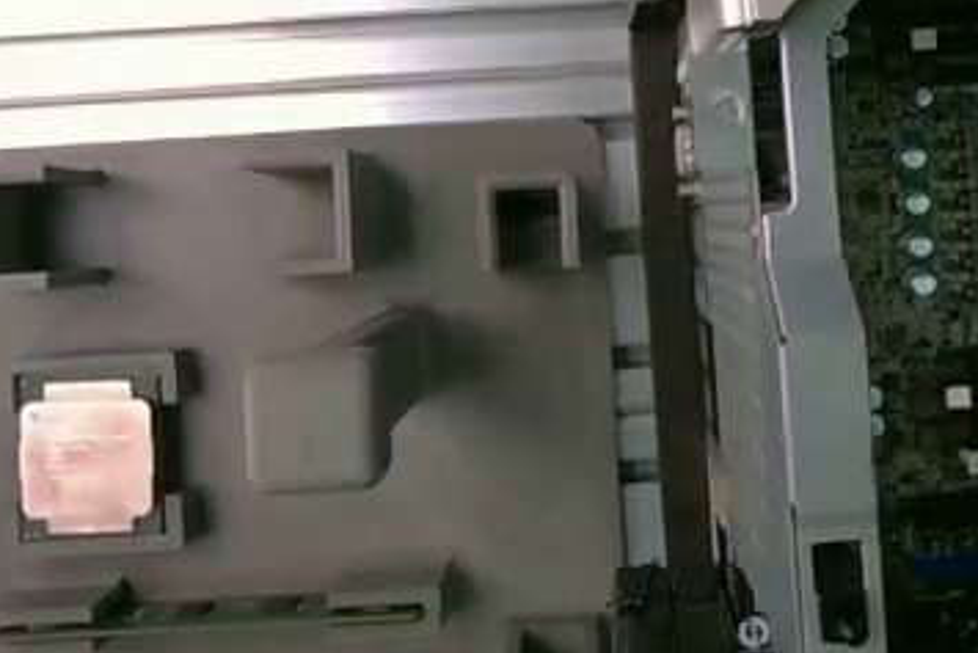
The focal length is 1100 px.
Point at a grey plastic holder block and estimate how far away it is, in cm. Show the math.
Location: (326, 403)
Edge pixels: (337, 334), (337, 489)
Span in pixels = 489 - 334 = 155 px
Actual span ~ 3.3 cm
Depth = focal length * actual span / span in pixels = 1100 * 3.3 / 155 = 23.4 cm
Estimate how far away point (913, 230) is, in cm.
36.2
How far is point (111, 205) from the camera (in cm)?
37.2
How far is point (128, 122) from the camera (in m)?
0.38
